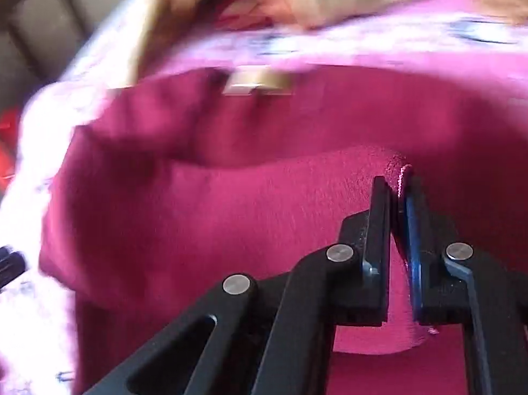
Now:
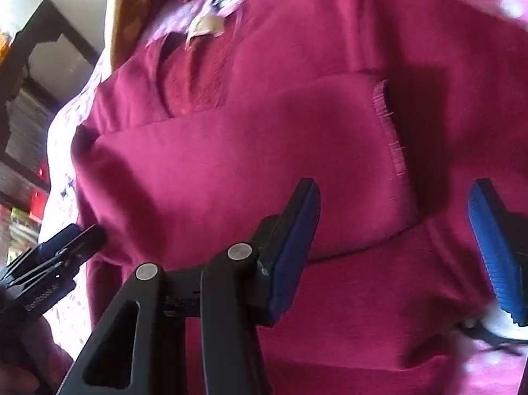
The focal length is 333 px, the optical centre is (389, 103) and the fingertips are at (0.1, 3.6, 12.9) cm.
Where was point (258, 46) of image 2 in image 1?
[333, 129]
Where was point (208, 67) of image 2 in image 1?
[271, 127]
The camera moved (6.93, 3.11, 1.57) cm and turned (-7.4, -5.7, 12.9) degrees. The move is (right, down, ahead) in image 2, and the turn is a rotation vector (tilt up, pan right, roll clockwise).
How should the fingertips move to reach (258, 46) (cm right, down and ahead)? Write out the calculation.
Same point in image 1: (333, 129)
Lens distortion: small
Without the rotation = (333, 129) rotated by (7.4, 5.7, -12.9) degrees = (369, 94)
Parallax in x = 369 − 258 = 111 px
Pixels from centre = 369 − 389 = -20 px
Depth = (focal length × move right − pixels from centre × move ahead) / parallax = (333 × 6.93 − (-20) × 1.57) / 111 = (2307.69 − (-31.4)) / 111 = 2339.09 / 111 = 21.1 cm
Right of the camera ≈ -8.8 cm
Down from the camera ≈ -3.8 cm
Offset = (right, down, depth) − fingertips = (-8.8, -3.8, 21.1) − (0.1, 3.6, 12.9) = (-8.9, -7.4, 8.2) cm
Between the fingers? no
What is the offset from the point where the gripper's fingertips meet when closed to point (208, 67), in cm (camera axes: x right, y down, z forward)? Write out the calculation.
Same point in image 1: (271, 127)
Lens distortion: too large to triangulate
Estimated depth ≈ 21.9 cm
Right of the camera ≈ -13.3 cm
Down from the camera ≈ -2.6 cm
Offset = (right, down, depth) − fingertips = (-13.3, -2.6, 21.9) − (0.1, 3.6, 12.9) = (-13.4, -6.2, 9.0) cm
Between the fingers? no
